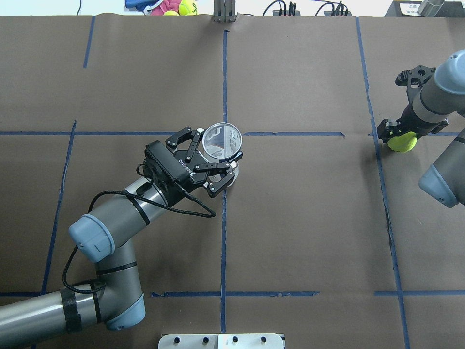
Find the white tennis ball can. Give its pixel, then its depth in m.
(222, 140), 0.747 m
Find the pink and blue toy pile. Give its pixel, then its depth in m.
(149, 7), 1.163 m
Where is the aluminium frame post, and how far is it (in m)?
(224, 10), 0.990 m
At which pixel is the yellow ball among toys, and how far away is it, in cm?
(186, 7), 111.3 cm
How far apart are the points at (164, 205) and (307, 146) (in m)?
0.456
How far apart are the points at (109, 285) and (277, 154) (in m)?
0.497
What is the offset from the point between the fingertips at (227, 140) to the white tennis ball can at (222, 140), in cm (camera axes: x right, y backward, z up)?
-1.3, -6.9, 0.7
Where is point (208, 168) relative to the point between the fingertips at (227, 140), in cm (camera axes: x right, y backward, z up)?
-3.4, 5.2, -5.6
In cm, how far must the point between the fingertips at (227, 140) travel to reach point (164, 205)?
18.6
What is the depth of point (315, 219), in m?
0.820
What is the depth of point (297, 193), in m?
0.840
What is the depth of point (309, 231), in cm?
81.0
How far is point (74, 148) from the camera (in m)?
0.874
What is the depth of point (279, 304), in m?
0.751
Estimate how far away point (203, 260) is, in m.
0.782
